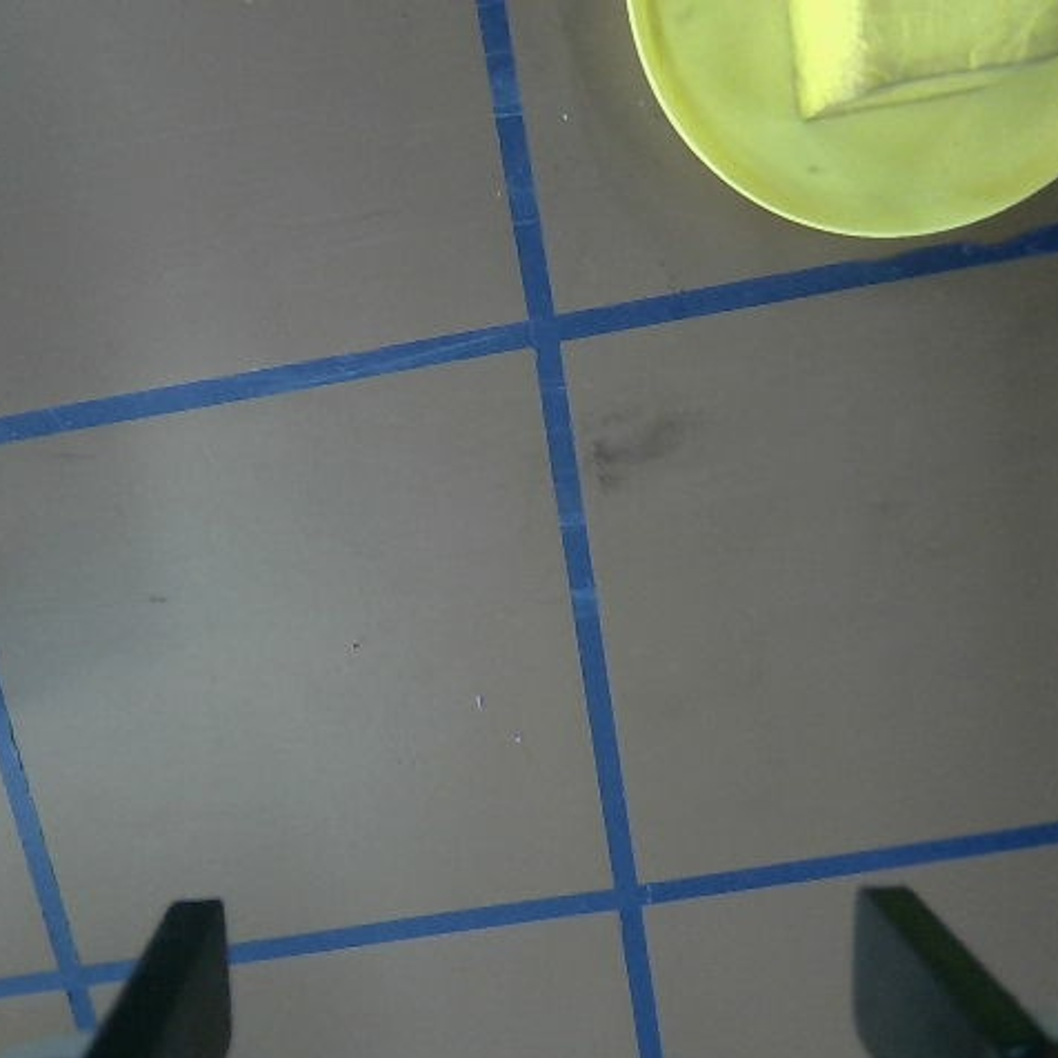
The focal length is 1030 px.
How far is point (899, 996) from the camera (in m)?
0.130
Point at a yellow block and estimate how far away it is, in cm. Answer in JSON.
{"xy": [863, 54], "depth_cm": 30.4}
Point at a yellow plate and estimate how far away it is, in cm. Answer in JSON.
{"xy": [936, 165], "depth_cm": 36.3}
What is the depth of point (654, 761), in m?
0.425
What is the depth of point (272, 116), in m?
0.368
